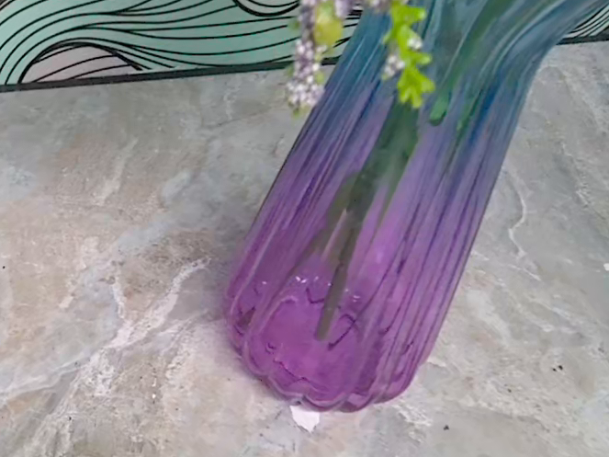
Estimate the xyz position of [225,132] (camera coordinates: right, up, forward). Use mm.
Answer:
(-64, 69, 498)

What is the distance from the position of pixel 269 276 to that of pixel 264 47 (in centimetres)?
35.9

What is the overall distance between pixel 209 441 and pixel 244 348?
4.9 cm

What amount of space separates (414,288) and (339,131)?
2.82 inches

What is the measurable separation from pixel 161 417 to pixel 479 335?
0.660ft

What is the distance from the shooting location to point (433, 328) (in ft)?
1.04

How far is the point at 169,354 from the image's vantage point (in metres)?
0.34

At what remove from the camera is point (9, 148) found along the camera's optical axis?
16.59 inches

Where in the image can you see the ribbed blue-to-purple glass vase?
(373,223)

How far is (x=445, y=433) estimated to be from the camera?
1.164 ft

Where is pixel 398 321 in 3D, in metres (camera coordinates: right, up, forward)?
(0.037, -0.039, 0.297)

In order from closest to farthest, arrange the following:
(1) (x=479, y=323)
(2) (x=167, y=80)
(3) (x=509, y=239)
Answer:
(1) (x=479, y=323)
(3) (x=509, y=239)
(2) (x=167, y=80)

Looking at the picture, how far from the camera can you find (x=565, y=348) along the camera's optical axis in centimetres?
42.6

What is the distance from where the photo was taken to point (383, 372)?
0.32m

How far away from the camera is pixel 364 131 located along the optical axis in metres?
0.26

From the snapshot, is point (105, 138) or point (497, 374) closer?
point (497, 374)

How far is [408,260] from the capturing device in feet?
0.91

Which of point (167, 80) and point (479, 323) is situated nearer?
point (479, 323)
